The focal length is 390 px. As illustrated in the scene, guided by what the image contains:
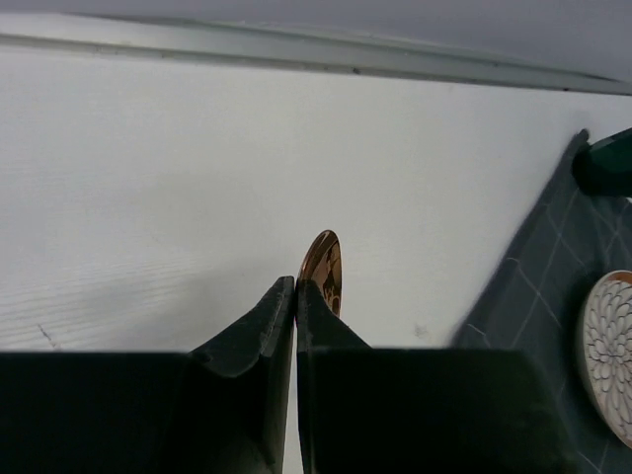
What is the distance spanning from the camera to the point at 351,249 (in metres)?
0.34

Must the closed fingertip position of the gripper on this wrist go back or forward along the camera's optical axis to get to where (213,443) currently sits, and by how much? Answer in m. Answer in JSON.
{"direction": "back", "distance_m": 0.106}

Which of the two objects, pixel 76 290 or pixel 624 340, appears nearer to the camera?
pixel 76 290

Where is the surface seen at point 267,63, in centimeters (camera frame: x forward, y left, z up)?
(34.2, 4.0, 16.0)

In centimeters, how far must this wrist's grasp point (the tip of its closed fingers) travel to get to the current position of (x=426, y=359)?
11.6

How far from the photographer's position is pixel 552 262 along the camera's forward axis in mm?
451

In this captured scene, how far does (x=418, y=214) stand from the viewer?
0.38 meters

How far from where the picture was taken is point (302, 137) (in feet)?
1.11

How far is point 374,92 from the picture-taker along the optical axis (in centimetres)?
38.7

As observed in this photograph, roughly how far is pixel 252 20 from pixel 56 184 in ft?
0.72

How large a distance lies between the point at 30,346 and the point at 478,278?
0.39 meters

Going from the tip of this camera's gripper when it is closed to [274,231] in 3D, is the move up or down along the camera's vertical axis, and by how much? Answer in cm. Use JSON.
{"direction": "up", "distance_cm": 2.7}

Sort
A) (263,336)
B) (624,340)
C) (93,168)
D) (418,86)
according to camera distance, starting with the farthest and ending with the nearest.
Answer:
(624,340) > (418,86) > (93,168) > (263,336)

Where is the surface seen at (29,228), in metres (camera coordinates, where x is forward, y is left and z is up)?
(0.239, 0.177, 0.009)

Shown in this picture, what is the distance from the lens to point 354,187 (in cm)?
35.4

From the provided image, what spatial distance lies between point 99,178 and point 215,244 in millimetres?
91

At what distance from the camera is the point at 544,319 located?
0.43m

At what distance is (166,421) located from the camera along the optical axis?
0.03 meters

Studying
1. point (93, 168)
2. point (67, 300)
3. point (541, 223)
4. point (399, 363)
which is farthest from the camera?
point (541, 223)

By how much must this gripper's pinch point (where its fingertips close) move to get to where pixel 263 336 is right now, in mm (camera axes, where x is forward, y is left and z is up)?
(-61, 6, -4)

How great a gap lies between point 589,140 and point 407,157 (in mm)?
347

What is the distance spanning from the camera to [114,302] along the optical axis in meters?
0.25

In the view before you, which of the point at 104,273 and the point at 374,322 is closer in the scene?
the point at 104,273

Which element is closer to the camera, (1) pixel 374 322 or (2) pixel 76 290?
(2) pixel 76 290

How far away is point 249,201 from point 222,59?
0.418ft

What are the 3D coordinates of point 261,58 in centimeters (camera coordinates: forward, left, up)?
(34.3, 4.5, 16.5)

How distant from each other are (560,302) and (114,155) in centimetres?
48.1
